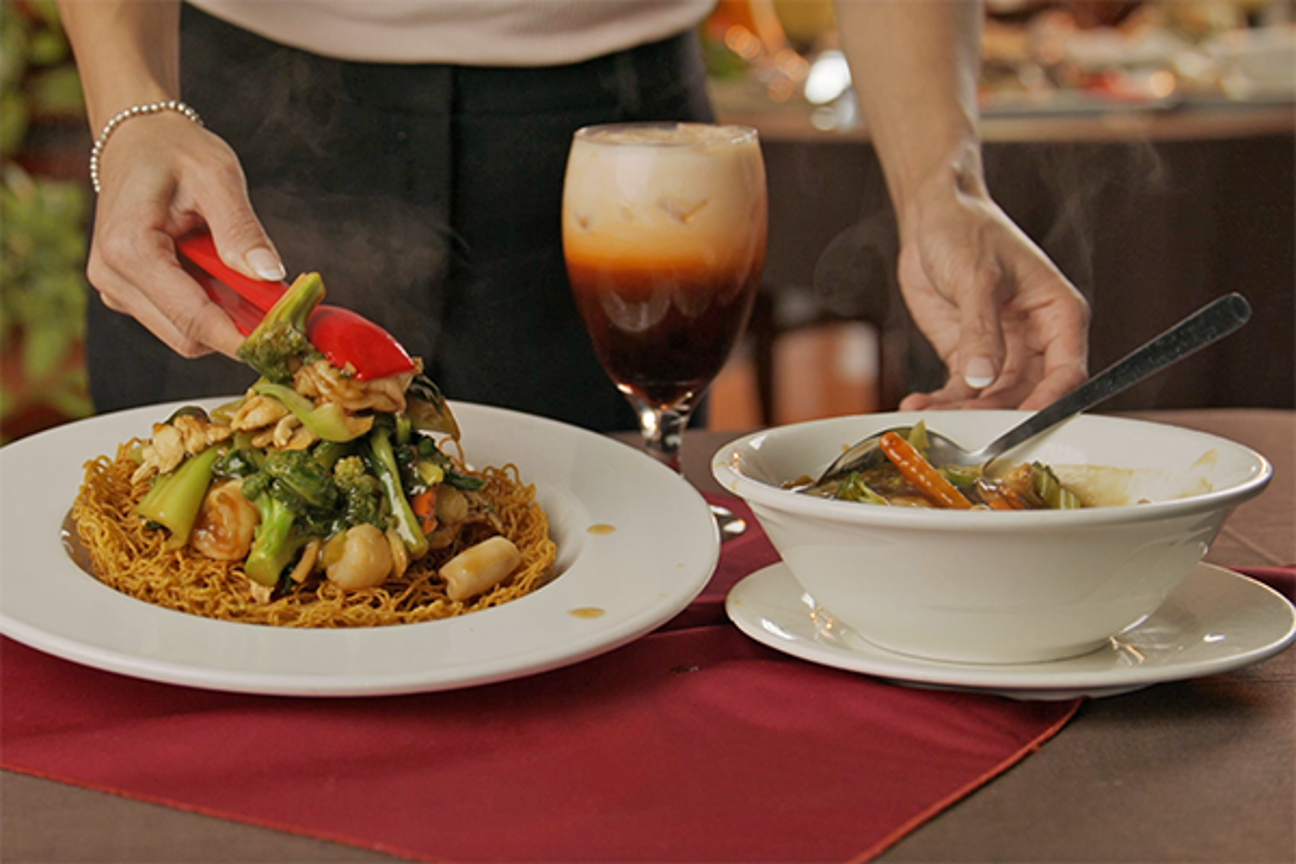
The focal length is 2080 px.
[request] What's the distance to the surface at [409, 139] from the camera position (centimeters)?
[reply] About 125.3 cm.
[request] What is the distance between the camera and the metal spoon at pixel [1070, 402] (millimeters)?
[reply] 840 mm or so.
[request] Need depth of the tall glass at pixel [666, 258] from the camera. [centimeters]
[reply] Somewhere near 99.8 cm.
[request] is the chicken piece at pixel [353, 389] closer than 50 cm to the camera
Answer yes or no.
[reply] No
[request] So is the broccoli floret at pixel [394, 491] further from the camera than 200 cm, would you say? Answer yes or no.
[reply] No
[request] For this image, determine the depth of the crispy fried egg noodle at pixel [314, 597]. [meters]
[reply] Around 0.833 m.
